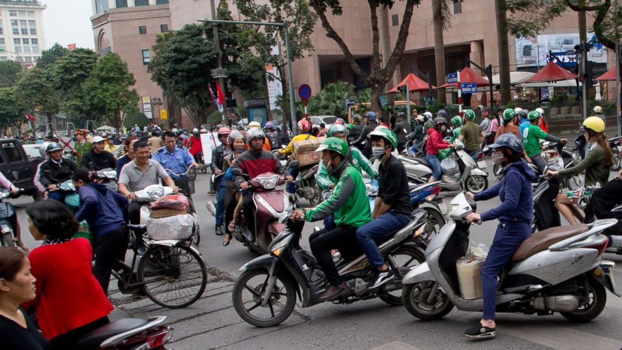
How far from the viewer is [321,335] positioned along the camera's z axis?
17.7ft

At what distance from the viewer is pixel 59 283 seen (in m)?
3.67

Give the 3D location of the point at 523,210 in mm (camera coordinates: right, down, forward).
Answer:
(1739, 289, 4957)

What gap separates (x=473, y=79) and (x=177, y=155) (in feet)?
74.4

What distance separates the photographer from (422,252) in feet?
19.2

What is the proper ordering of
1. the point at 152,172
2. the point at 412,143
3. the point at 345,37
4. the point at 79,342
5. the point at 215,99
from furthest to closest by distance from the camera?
the point at 345,37 → the point at 215,99 → the point at 412,143 → the point at 152,172 → the point at 79,342

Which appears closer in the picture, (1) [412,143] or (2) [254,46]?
(1) [412,143]

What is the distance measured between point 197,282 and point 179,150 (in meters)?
3.81

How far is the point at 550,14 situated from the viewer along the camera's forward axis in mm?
22078

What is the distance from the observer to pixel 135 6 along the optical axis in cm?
7994

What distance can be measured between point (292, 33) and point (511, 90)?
56.5 ft

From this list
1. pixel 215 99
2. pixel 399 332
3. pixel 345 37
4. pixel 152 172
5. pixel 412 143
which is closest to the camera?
pixel 399 332

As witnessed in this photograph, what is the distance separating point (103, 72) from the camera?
179 feet

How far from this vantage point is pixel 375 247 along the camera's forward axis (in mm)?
5551

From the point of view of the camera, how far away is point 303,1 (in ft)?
113

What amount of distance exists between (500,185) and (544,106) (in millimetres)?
23649

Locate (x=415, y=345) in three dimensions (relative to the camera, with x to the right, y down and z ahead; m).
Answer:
(0.86, 1.40, 4.99)

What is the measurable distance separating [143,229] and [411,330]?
3.06 metres

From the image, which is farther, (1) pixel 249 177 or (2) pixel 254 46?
(2) pixel 254 46

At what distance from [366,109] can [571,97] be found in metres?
9.78

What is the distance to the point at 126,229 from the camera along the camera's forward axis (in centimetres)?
604

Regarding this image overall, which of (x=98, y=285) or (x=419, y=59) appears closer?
(x=98, y=285)

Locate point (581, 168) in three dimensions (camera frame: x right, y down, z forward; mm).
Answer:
(3225, -78, 7230)
